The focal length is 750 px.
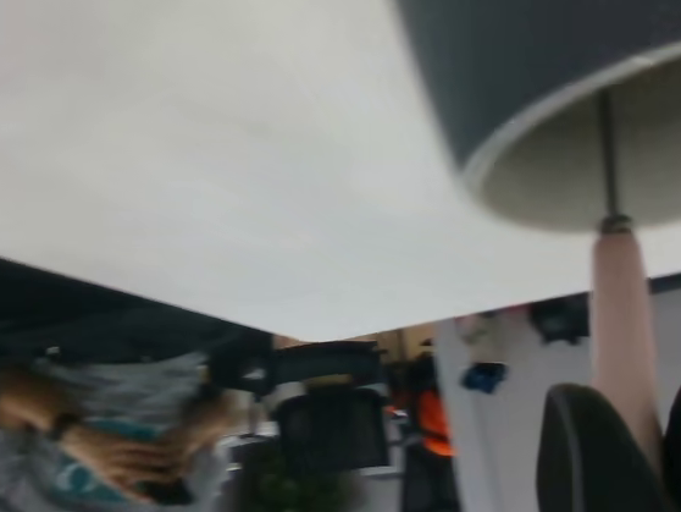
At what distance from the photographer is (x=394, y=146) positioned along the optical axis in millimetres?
308

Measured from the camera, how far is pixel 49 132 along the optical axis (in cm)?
26.6

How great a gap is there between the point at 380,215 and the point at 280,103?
0.128 metres

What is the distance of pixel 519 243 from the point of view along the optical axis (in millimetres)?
454

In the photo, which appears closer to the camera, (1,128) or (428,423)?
(1,128)

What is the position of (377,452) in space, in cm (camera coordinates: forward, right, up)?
(254.2, 12.7, -67.2)

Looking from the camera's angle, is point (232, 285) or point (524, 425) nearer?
point (232, 285)

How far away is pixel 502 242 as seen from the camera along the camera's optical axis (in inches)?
17.61

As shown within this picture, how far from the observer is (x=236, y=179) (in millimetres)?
321

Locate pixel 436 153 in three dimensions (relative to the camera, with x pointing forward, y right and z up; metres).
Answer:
(0.319, 0.041, 0.044)

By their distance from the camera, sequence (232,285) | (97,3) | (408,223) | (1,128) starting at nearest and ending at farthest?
(97,3) → (1,128) → (408,223) → (232,285)

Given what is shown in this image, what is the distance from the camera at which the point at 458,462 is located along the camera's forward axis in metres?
1.395

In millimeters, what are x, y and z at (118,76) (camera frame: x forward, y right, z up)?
(240, -70, 57)

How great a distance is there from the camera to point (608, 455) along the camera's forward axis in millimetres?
99

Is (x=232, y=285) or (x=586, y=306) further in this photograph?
(x=586, y=306)

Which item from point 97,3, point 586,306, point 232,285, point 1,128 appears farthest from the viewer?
point 586,306

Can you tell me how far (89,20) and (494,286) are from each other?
0.386 m

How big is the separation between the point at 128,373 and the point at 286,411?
1.406 m

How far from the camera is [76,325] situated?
121.2cm

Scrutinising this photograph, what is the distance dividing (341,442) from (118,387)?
4.561ft

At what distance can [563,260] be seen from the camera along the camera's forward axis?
1.637 ft

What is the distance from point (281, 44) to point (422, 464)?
2.780 meters

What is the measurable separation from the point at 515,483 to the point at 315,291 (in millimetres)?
975
